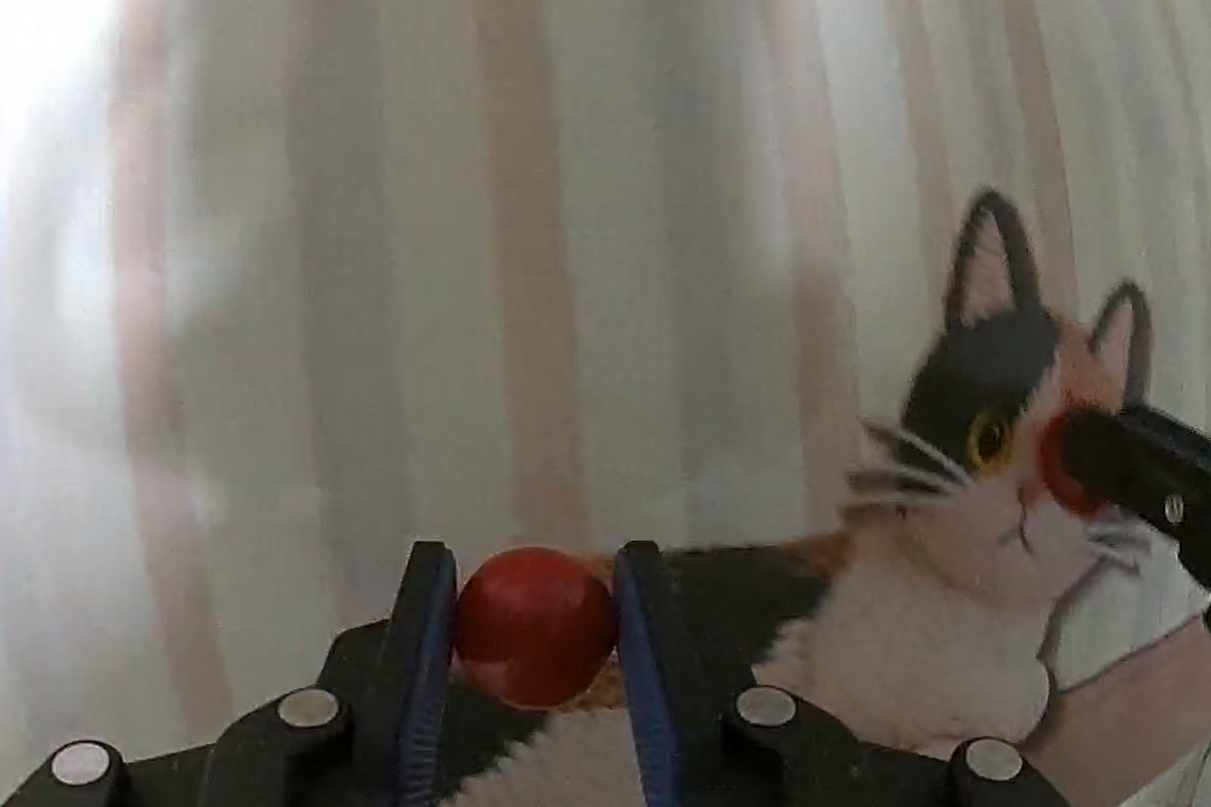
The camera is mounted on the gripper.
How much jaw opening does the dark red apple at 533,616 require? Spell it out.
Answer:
One inch
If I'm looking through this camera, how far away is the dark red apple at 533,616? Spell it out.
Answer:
Four inches
